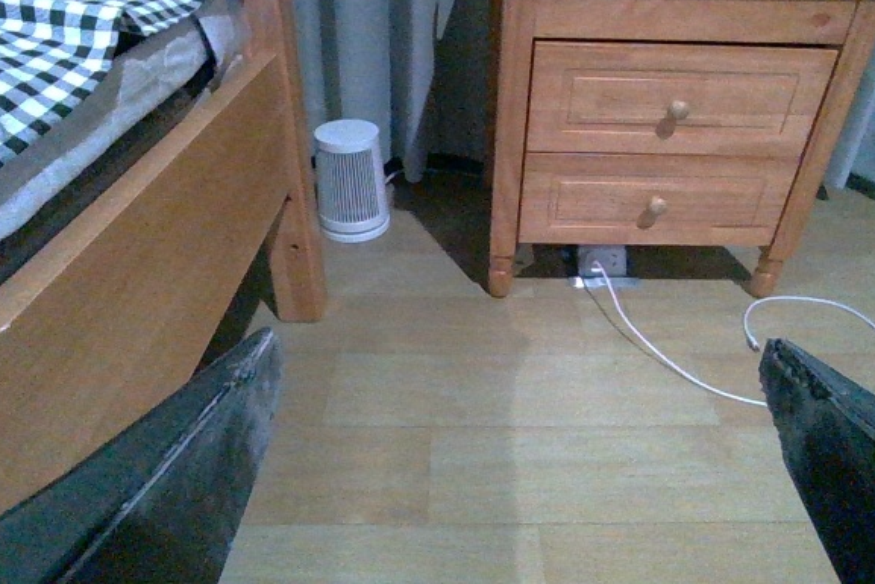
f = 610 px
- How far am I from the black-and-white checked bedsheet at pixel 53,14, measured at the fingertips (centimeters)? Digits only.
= 44.2
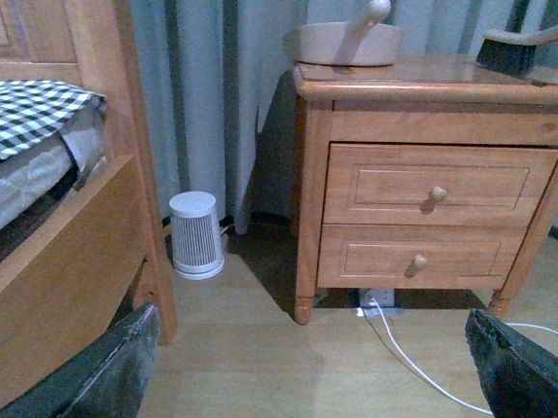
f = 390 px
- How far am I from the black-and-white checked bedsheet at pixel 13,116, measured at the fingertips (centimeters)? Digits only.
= 42.0
